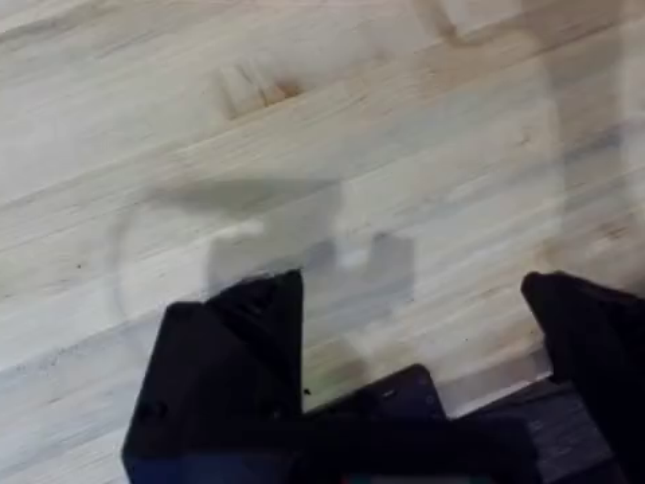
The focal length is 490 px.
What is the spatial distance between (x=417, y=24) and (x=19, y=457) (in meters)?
0.552

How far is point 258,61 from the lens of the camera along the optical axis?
45.6 centimetres

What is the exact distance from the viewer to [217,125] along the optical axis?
45.2cm

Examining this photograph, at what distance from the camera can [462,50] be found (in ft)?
1.603

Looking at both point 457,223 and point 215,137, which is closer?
point 215,137

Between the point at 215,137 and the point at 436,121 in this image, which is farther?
the point at 436,121

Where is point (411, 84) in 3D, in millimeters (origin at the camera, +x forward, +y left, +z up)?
(481, -87, 153)

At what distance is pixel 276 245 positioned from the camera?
46.7 cm

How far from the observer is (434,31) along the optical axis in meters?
0.483

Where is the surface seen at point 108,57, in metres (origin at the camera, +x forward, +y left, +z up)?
(0.434, 0.192, 0.166)

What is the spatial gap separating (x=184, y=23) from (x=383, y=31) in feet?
0.612

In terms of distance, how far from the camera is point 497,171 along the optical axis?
1.644ft

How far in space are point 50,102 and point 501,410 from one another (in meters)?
0.527

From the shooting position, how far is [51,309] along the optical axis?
1.429ft

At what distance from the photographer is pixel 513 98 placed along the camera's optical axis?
500mm

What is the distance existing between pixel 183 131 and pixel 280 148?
0.297 ft

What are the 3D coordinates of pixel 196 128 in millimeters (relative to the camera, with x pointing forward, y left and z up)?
(449, 116, 105)

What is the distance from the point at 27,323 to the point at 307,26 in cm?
37.6

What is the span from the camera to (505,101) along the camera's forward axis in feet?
1.636

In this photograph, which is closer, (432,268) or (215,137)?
(215,137)
